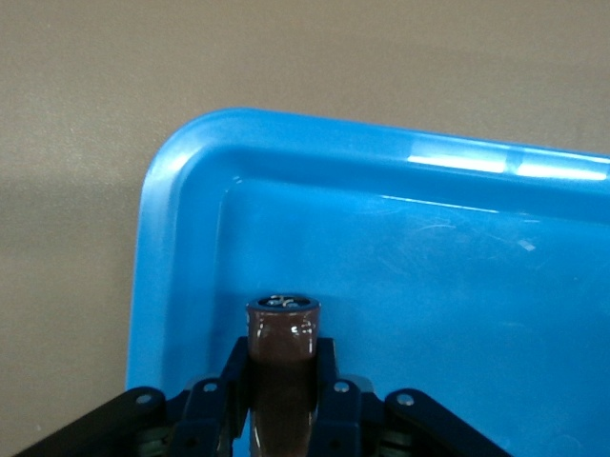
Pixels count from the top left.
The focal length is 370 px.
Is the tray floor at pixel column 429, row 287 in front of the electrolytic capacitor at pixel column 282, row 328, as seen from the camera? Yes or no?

no

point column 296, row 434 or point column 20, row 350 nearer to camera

Point column 296, row 434 is closer to the camera.

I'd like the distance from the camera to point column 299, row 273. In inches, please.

Maybe 6.4 inches.

